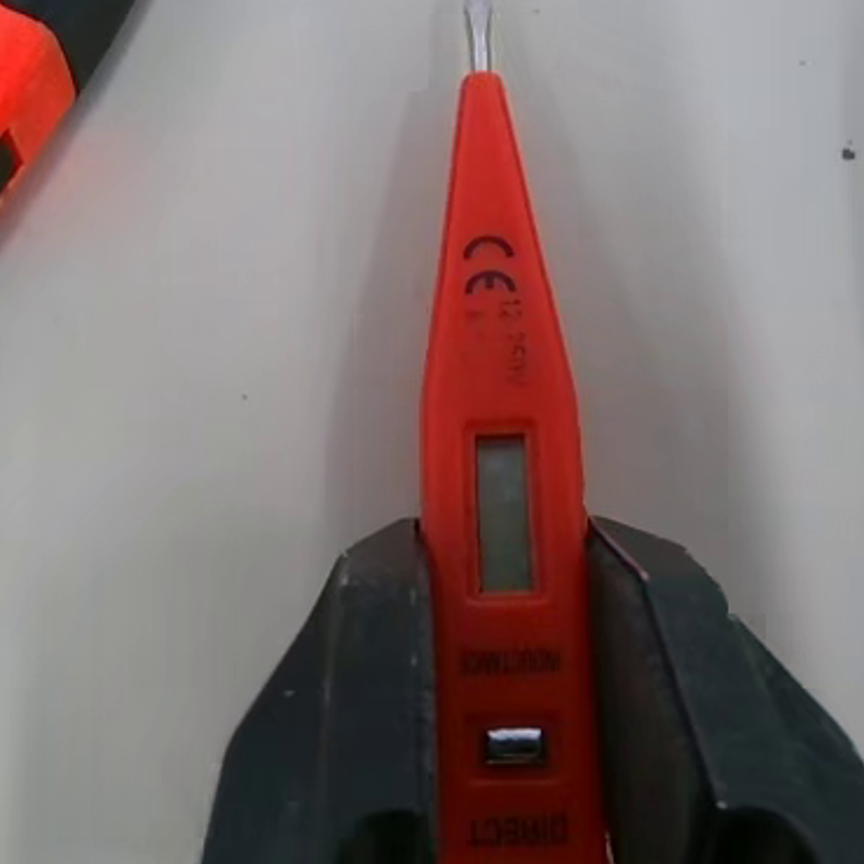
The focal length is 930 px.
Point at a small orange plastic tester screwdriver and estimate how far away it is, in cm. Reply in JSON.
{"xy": [504, 528], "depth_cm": 8.9}
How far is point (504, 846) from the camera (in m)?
0.082
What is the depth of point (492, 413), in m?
0.091
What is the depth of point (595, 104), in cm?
11.6
